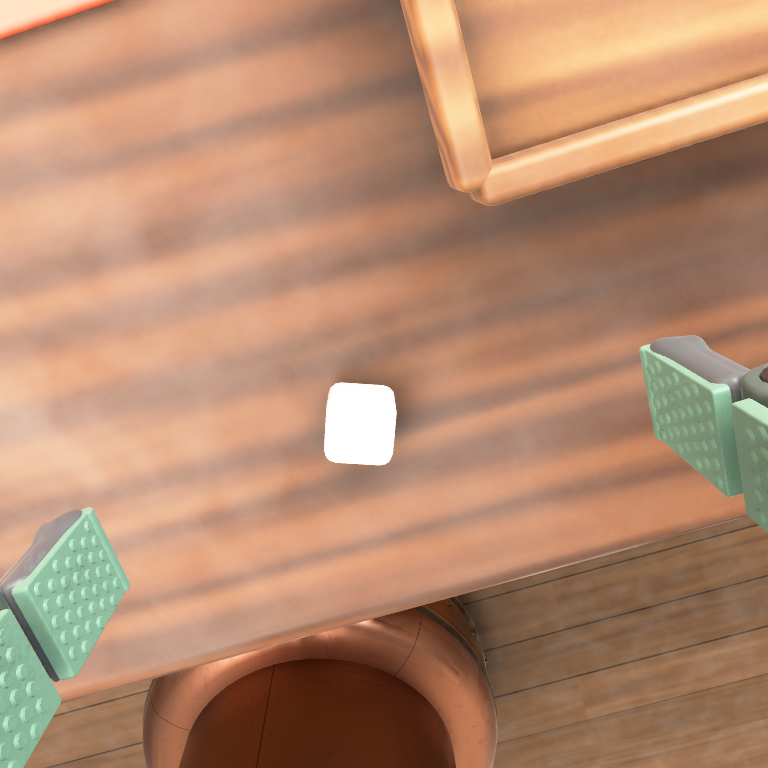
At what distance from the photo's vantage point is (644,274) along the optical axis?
0.720 ft

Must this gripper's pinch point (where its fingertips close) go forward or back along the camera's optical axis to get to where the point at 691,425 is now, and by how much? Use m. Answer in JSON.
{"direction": "back", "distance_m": 0.026}

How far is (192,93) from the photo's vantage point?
19.8 cm

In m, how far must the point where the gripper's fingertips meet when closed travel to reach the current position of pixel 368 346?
0.07

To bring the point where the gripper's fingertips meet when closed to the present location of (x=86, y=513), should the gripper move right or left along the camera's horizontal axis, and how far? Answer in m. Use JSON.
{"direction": "left", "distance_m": 0.070}

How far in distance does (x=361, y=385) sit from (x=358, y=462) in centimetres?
2.6

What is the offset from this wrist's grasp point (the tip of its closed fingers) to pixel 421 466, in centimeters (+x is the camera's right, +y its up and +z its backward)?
(1.6, -0.7, -6.9)

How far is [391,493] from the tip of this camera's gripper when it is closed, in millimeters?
75

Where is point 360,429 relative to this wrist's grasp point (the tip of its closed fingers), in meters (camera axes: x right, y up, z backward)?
(-0.005, 0.008, -0.041)

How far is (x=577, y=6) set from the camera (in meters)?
0.18

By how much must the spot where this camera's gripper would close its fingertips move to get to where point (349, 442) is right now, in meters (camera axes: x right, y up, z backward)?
(-0.008, 0.003, -0.043)

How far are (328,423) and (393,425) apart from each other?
20mm

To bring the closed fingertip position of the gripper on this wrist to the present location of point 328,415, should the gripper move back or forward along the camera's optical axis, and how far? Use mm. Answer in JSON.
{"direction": "forward", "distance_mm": 41}

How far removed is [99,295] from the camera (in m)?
0.22

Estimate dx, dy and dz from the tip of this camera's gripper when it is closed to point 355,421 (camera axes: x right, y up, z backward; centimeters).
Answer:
(-0.6, 1.0, -4.0)

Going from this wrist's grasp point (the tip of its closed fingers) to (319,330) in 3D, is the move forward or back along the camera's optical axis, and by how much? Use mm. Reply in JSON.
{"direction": "forward", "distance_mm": 53}

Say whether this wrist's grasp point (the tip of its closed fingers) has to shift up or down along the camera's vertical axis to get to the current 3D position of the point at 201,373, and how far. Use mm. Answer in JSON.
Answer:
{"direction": "up", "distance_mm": 25}

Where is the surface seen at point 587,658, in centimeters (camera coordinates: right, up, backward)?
(34.6, -46.6, -115.4)

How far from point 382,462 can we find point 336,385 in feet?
0.10

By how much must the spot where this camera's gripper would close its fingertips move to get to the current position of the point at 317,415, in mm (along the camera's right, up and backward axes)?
(-20, 11, -62)
